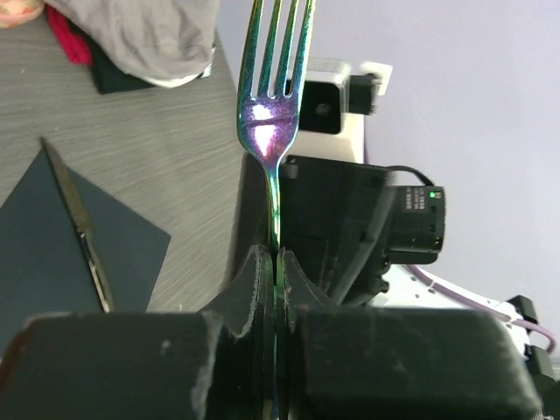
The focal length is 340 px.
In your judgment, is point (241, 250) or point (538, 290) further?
point (538, 290)

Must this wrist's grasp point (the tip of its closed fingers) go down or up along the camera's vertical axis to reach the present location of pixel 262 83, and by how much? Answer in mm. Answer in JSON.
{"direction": "up", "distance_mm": 61}

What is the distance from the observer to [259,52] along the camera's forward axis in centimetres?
11.3

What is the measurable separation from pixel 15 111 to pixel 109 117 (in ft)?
0.36

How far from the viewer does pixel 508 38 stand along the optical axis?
0.55 metres

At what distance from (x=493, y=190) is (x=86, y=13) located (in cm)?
68.9

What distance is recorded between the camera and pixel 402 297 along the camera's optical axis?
33.5 centimetres

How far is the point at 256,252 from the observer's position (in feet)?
0.45

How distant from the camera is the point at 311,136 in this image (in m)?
0.23

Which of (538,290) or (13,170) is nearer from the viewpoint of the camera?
(13,170)

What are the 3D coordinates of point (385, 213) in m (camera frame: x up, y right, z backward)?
(-0.001, 0.059, -0.195)

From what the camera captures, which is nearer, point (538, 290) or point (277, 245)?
point (277, 245)

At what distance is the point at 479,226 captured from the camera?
67.0 cm

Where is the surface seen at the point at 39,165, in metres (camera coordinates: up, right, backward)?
(0.049, -0.257, -0.362)

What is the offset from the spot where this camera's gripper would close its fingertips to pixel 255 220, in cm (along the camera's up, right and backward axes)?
(1.3, -1.2, -5.2)

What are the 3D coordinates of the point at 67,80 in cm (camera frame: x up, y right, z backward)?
(15.6, -25.4, -40.4)

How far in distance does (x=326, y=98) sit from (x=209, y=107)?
1.580ft

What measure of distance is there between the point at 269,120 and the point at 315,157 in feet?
0.37

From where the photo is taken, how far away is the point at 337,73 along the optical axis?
0.20 meters

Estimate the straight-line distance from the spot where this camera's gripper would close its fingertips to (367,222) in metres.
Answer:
0.07

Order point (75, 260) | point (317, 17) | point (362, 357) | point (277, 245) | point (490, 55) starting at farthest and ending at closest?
point (317, 17) → point (490, 55) → point (75, 260) → point (277, 245) → point (362, 357)

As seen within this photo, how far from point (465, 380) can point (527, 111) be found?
2.284ft

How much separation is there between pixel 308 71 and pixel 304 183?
0.07 metres

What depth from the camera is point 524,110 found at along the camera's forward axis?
1.876 feet

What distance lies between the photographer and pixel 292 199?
21.3 centimetres

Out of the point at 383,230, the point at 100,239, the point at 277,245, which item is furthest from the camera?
the point at 100,239

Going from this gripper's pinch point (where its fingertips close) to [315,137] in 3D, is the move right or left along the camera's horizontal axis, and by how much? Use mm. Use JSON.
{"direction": "right", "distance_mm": 26}
